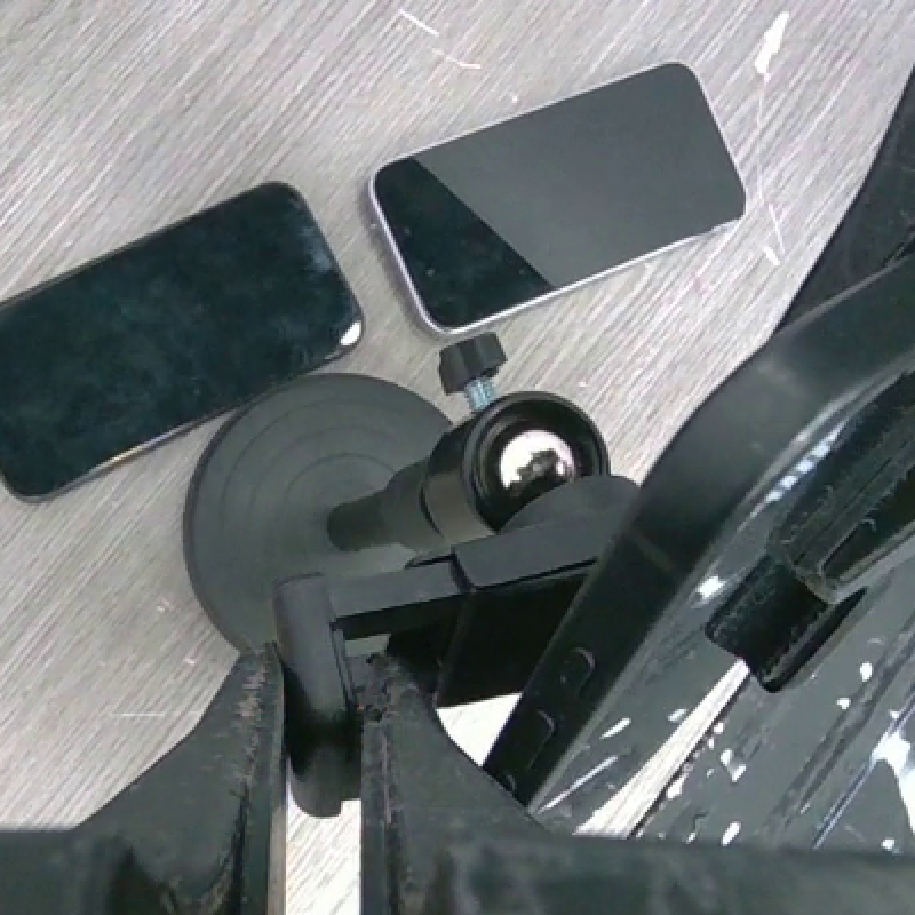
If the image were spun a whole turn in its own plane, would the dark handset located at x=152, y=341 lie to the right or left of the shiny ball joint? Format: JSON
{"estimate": "left"}
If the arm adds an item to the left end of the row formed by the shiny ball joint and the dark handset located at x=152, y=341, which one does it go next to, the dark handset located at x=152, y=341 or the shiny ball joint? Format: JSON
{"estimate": "the dark handset"}
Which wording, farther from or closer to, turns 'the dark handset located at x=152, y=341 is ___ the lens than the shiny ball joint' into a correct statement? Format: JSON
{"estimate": "farther from"}
